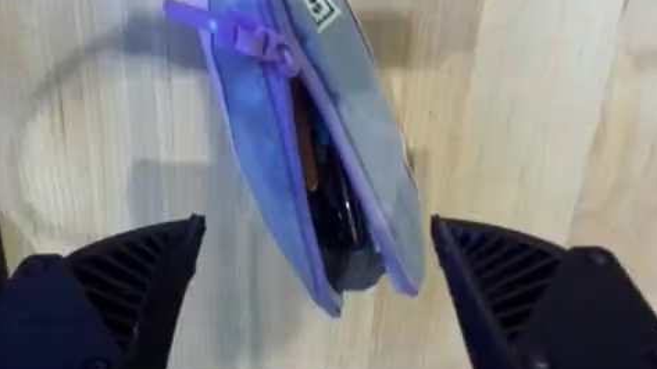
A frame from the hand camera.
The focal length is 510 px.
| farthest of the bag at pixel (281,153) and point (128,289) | the bag at pixel (281,153) |
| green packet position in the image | can't see any green packet |
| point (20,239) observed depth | 31 centimeters |
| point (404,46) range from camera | 30 centimeters |
